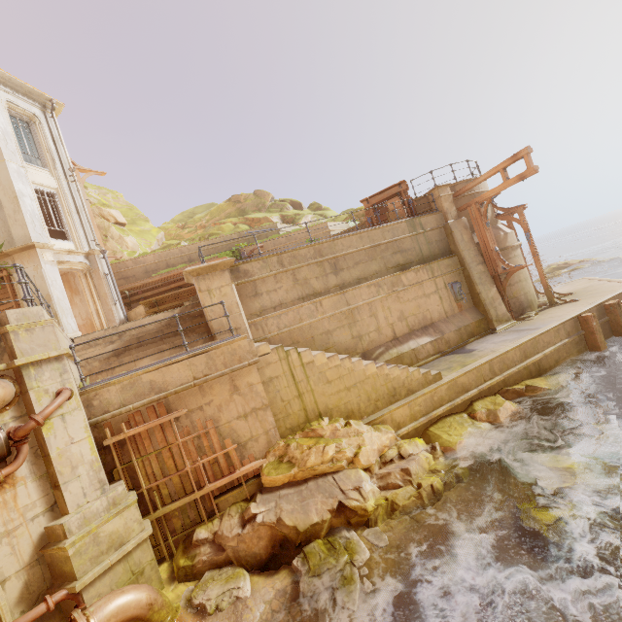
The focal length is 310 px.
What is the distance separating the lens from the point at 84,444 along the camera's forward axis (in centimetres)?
616

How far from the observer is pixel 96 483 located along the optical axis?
615cm

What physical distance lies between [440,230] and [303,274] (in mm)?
7061

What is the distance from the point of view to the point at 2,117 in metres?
13.9

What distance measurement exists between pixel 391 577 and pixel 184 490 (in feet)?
15.3

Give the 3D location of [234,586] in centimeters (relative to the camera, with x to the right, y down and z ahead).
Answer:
(-147, 531, 600)

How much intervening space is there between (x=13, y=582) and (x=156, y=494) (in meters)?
2.36

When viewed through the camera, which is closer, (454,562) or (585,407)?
(454,562)

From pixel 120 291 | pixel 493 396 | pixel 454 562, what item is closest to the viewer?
pixel 454 562

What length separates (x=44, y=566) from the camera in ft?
17.8

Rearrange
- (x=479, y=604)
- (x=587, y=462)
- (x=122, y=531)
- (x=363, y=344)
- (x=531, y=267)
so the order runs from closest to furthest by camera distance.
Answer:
(x=479, y=604)
(x=122, y=531)
(x=587, y=462)
(x=363, y=344)
(x=531, y=267)

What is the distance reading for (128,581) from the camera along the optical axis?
19.2 feet

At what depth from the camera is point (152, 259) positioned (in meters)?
19.1

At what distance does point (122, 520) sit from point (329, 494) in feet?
13.8

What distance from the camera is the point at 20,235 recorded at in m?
13.4

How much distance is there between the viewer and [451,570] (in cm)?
549

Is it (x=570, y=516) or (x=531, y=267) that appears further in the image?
(x=531, y=267)

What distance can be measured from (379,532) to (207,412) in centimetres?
462

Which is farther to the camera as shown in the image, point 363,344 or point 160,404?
point 363,344

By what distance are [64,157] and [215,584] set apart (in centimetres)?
2008

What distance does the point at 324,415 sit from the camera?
8.51 meters

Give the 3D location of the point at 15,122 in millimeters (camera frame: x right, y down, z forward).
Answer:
(-14221, -9037, 14945)

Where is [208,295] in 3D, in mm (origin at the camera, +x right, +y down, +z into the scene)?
(-3294, -484, 9992)
